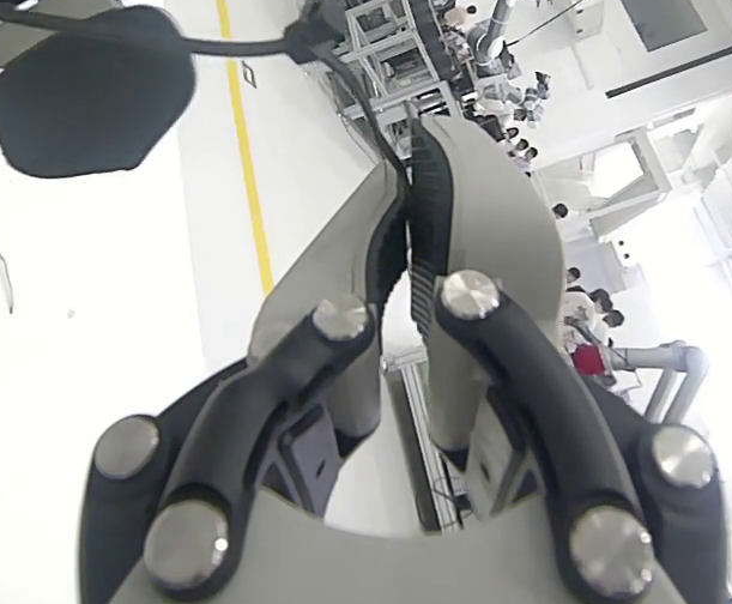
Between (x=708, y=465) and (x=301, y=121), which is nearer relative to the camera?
(x=708, y=465)

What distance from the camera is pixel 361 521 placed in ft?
8.604

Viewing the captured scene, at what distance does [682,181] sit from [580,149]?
1438 mm

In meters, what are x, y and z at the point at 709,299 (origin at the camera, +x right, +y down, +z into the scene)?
(3.816, -0.024, 6.253)

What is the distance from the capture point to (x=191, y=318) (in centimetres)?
67.8

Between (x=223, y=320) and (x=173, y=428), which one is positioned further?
(x=223, y=320)

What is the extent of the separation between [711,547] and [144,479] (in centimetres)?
6.6

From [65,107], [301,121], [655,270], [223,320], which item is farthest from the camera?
[655,270]

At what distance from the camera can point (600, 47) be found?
5462 millimetres

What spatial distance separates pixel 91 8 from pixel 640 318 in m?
6.810

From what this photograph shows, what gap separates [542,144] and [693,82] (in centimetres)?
167.3

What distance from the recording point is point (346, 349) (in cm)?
8.4

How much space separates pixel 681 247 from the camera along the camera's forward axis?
6291mm

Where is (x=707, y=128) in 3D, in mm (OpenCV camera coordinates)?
(3818, -1849, 5877)

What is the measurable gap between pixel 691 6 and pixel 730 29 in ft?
1.456

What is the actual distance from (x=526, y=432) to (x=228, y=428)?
0.121ft

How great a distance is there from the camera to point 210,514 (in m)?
0.067

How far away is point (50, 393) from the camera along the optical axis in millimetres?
476

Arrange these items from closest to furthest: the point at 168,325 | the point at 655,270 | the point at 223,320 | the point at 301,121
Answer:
the point at 168,325 → the point at 223,320 → the point at 301,121 → the point at 655,270

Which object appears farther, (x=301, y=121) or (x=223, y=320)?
(x=301, y=121)

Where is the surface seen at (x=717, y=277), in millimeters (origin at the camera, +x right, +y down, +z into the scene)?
(3928, -255, 6251)

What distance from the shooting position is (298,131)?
3.271 metres

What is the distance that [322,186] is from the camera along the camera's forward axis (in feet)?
11.241
